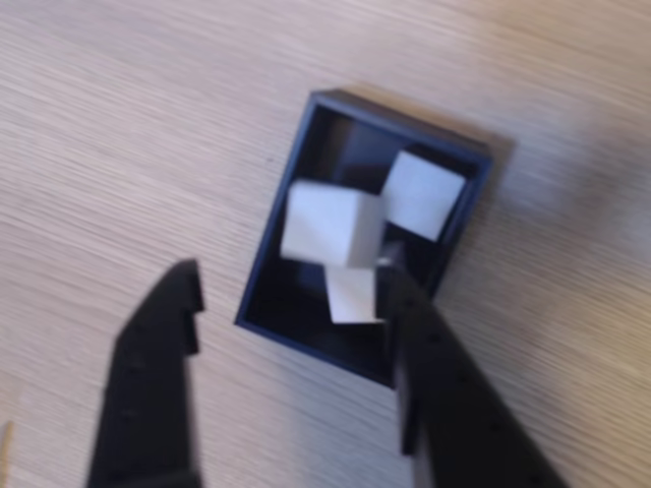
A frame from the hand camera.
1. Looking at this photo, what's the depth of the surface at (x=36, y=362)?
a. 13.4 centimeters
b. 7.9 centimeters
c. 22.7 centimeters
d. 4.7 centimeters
c
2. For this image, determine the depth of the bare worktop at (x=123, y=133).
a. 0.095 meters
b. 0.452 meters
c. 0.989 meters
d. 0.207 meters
d
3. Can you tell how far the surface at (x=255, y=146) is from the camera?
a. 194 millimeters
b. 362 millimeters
a
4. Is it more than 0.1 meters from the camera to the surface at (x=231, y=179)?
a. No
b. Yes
b
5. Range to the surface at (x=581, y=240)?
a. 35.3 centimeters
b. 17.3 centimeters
b
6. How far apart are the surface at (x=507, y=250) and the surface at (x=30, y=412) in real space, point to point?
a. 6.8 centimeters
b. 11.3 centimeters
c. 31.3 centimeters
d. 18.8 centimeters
c
